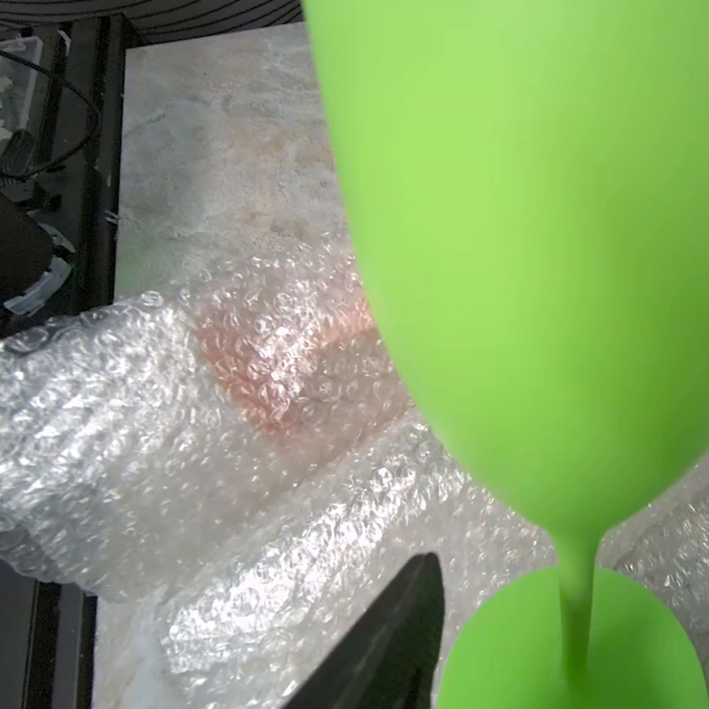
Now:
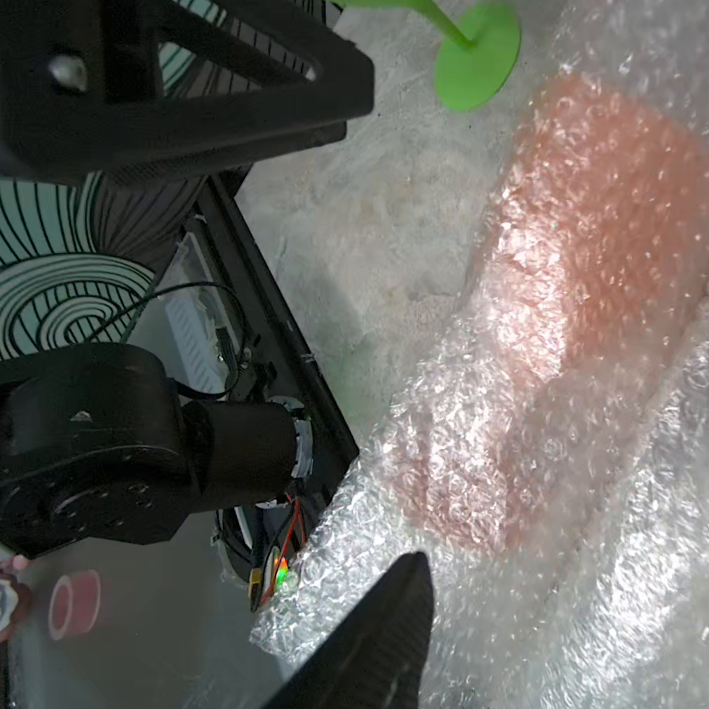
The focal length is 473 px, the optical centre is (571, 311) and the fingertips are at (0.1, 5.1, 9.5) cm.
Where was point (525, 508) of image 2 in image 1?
[318, 398]
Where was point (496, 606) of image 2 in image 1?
[231, 473]
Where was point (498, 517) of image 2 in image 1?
[292, 390]
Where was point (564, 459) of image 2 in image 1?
[372, 380]
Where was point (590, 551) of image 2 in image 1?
[351, 460]
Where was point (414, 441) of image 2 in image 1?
[256, 292]
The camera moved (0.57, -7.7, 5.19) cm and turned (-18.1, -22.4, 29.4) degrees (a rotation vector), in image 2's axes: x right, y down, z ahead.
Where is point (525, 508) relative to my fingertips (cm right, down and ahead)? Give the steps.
Match in image 1: (318, 398)
Lens distortion: small
Corrected for the turn = (318, 398) rotated by (18.1, 22.4, -29.4) degrees = (550, 305)
Shift in y = 305 - 508 = -203 px
Pixels from centre = 305 - 311 = -6 px
Depth = (focal length * move down - pixels from centre * move ahead) / shift = (473 * (-7.7) - (-6) * 5.19) / (-203) = (-3642.1 - (-31.14)) / (-203) = -3610.96 / (-203) = 17.8 cm
Right of the camera ≈ -1.8 cm
Down from the camera ≈ 6.9 cm
Offset = (right, down, depth) - fingertips = (-1.8, 6.9, 17.8) - (0.1, 5.1, 9.5) = (-1.9, 1.8, 8.3) cm
Between the fingers? no
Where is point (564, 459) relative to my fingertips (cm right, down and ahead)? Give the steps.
Match in image 1: (372, 380)
Lens distortion: small
Corrected for the turn = (372, 380) rotated by (18.1, 22.4, -29.4) degrees = (580, 271)
Shift in y = 271 - 459 = -188 px
Pixels from centre = 271 - 311 = -40 px
Depth = (focal length * move down - pixels from centre * move ahead) / shift = (473 * (-7.7) - (-40) * 5.19) / (-188) = (-3642.1 - (-207.6)) / (-188) = -3434.5 / (-188) = 18.3 cm
Right of the camera ≈ -0.3 cm
Down from the camera ≈ 5.3 cm
Offset = (right, down, depth) - fingertips = (-0.3, 5.3, 18.3) - (0.1, 5.1, 9.5) = (-0.4, 0.2, 8.8) cm
Between the fingers? no
